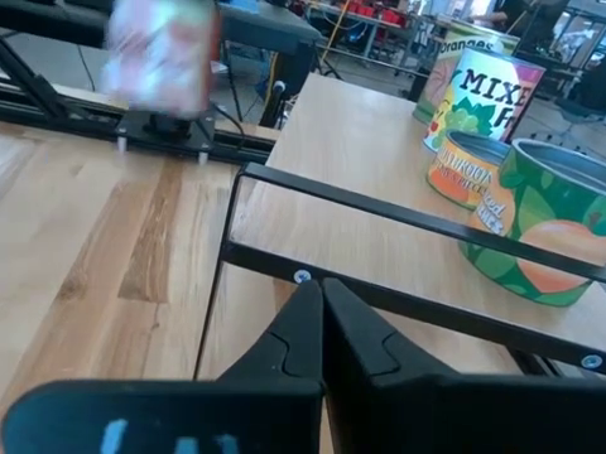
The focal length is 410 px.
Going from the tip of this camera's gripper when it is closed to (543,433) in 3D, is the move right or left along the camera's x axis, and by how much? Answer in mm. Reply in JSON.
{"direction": "right", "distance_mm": 18}

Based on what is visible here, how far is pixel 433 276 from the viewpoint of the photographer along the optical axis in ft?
0.63

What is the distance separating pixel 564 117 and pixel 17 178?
17.098 ft

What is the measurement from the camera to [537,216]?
18.5 cm

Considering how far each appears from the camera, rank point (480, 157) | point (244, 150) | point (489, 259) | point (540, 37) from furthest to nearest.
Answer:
point (540, 37), point (244, 150), point (480, 157), point (489, 259)

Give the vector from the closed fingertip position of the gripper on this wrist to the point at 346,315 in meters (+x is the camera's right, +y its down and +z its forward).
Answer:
(0.006, -0.001, -0.029)

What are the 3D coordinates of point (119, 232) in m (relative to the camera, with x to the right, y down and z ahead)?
(-0.180, 0.005, 0.383)

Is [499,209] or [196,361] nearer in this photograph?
[499,209]

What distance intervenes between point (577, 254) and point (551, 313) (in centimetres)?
3.0

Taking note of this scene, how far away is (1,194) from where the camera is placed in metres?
0.38

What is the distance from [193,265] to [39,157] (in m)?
0.25

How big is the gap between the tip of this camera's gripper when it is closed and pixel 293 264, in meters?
0.06

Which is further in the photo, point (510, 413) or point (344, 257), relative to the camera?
point (344, 257)

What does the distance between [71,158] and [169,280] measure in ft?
0.80

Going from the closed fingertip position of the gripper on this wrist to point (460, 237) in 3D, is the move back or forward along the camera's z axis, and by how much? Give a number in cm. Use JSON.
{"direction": "forward", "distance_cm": 5.1}

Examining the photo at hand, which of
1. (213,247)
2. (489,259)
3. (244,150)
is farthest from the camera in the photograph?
(244,150)

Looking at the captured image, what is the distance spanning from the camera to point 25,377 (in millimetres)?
240

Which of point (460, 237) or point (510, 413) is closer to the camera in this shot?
point (510, 413)

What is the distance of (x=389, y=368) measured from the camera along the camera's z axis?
61 millimetres

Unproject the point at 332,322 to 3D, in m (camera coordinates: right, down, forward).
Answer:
(0.006, 0.019, 0.080)

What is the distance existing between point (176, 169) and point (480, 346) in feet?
1.31

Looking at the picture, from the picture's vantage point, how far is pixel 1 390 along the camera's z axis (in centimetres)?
23.0

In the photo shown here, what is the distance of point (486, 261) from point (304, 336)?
162 millimetres

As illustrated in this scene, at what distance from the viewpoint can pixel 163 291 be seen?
13.24 inches

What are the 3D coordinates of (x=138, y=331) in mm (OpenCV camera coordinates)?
(-124, 78, 295)

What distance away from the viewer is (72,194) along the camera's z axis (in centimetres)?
41.1

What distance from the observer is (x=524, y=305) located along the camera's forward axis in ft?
0.64
